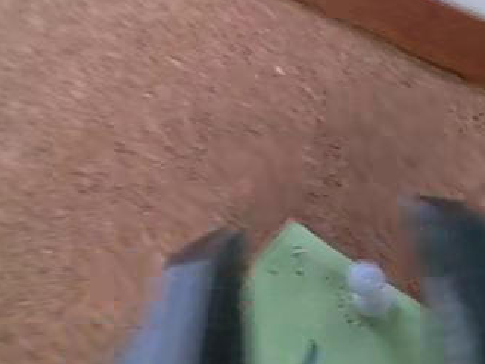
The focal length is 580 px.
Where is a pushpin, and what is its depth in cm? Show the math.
Pixel: (370, 294)
Edge pixels: (356, 261), (380, 315)
Apparent size = sqrt((380 - 356)^2 + (315 - 261)^2) = 59 px
True size ≈ 1.2 cm
Depth = focal length * true size / apparent size = 580 * 1.2 / 59 = 11.8 cm
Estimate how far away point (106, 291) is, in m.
0.13
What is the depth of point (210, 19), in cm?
16.6
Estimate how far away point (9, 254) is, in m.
0.14
